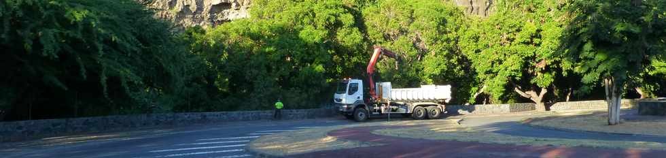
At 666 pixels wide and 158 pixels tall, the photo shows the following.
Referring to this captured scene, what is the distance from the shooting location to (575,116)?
34.4 metres

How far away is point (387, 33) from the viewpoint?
48.8 m

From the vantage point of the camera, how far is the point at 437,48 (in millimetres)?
47500

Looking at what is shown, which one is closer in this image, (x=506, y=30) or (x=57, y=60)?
(x=57, y=60)

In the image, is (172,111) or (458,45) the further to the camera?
(458,45)

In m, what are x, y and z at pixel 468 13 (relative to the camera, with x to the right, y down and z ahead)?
(17.03, -8.15, 78.81)

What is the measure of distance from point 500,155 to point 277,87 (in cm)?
2848

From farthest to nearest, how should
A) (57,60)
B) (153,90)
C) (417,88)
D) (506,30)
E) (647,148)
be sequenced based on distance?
(506,30) > (417,88) > (153,90) > (57,60) > (647,148)

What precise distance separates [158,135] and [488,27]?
29.8 meters

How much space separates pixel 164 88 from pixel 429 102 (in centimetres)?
1639

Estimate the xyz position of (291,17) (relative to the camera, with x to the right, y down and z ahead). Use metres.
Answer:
(-2.99, -4.40, 44.91)

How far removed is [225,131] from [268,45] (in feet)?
56.0

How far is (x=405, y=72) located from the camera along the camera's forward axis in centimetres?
4544

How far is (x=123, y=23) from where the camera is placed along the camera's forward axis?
21859 millimetres

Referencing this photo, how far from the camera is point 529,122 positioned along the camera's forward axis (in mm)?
29812

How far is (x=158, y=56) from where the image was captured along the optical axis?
24.7m

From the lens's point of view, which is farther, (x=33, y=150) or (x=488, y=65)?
(x=488, y=65)

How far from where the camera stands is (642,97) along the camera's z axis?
54.9 metres

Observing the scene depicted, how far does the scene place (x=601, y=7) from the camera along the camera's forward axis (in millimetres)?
24781

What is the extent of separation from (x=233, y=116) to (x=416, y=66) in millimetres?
16946

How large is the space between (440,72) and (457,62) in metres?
3.51

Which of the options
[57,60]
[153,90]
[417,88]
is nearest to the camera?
[57,60]

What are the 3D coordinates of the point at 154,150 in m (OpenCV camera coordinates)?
(-4.88, 1.96, 17.16)
